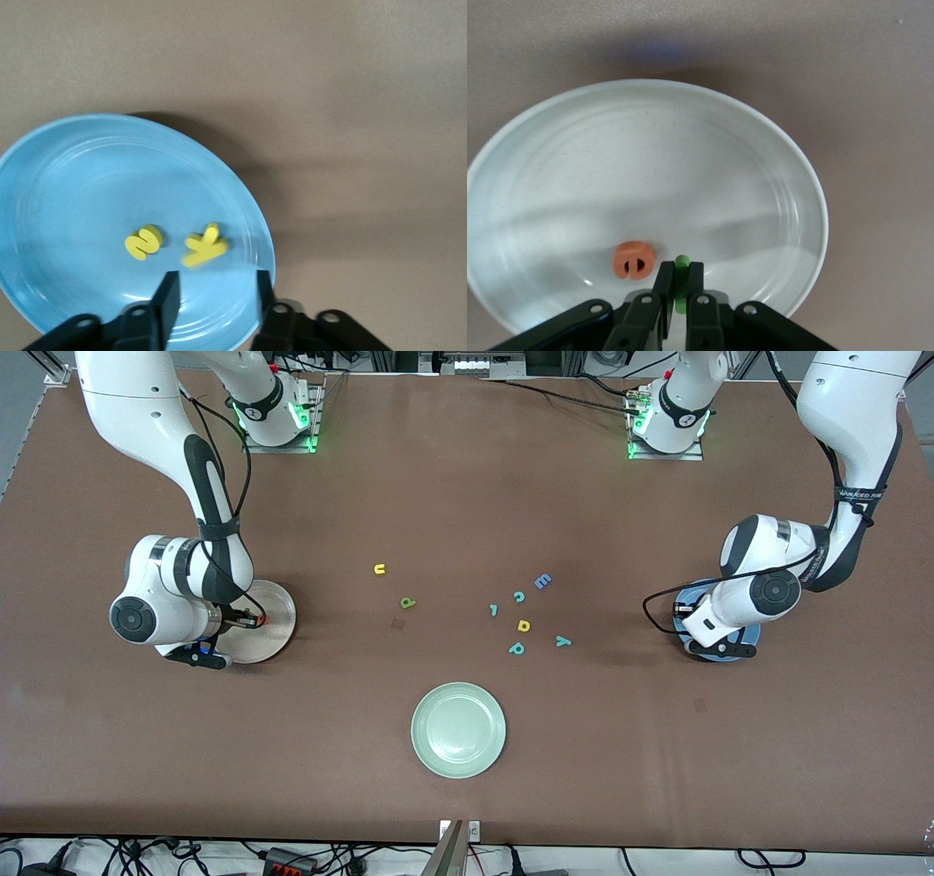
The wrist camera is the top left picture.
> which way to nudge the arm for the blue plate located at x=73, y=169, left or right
Left.
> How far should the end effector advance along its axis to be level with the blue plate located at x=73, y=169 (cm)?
Approx. 2.7 centimetres.
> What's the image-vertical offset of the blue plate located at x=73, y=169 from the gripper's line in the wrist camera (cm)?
Up 6.6 centimetres.
